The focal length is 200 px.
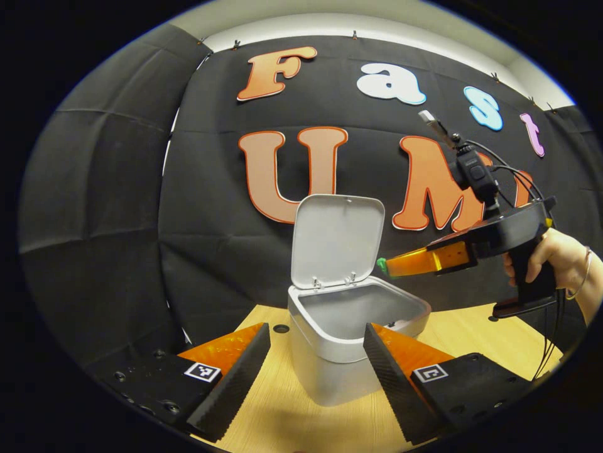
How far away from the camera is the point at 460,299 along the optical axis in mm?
590

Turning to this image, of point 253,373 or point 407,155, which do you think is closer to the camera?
point 253,373

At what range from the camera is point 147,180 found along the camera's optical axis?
0.513 meters

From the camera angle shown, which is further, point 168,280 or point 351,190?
point 168,280

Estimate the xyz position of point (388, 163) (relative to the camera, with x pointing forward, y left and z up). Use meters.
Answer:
(0.512, -0.245, 0.205)

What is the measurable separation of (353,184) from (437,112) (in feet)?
1.416

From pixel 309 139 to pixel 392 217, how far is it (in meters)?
0.345

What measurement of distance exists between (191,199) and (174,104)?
448 mm

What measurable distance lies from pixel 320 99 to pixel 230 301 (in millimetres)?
886

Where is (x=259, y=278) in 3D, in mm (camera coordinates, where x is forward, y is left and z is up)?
(705, 157, -214)

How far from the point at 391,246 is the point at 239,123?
664 millimetres

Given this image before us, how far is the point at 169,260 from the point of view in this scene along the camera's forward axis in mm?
619

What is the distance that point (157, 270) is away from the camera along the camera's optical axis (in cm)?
58.7

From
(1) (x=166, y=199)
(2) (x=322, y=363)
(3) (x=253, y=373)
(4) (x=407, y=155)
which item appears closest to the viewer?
(3) (x=253, y=373)

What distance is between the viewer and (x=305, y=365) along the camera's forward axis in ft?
1.027

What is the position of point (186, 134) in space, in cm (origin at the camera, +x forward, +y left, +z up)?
(54.5, 40.3, 35.8)

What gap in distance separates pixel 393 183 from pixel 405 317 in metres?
0.402

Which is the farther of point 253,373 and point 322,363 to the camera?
point 322,363

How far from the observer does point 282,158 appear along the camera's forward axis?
56.0 centimetres

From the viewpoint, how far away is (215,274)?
2.245 ft

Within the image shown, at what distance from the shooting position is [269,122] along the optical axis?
549 millimetres

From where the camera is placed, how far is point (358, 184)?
53.7 cm

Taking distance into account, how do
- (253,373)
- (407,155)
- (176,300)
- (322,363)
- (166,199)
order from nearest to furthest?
1. (253,373)
2. (322,363)
3. (407,155)
4. (166,199)
5. (176,300)
